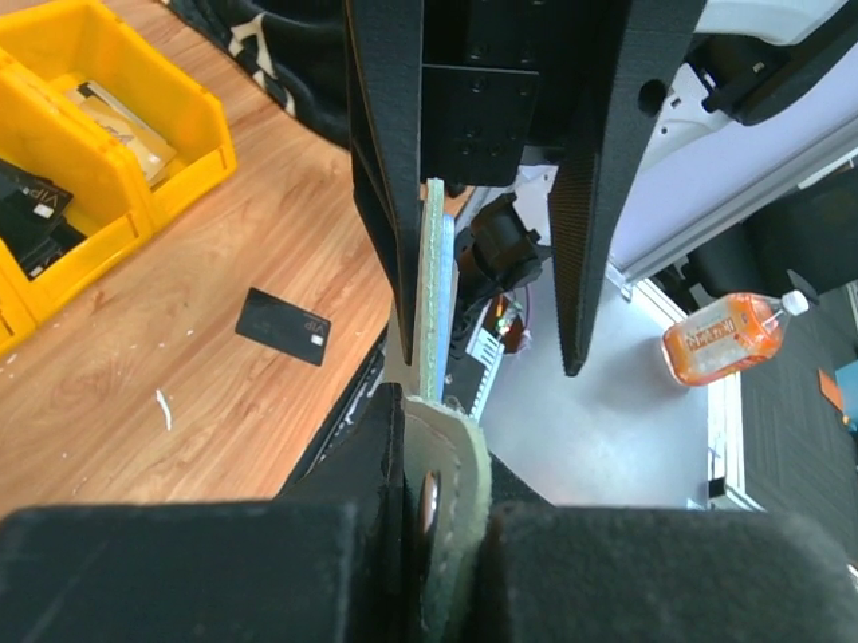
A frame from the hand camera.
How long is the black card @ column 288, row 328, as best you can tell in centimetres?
The physical length of the black card @ column 288, row 328 comes to roughly 8.3 cm.
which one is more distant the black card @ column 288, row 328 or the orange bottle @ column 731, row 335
Comparing the black card @ column 288, row 328 with the orange bottle @ column 731, row 335, the object at greater depth is the orange bottle.
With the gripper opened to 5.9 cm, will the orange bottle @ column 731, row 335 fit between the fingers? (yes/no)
no
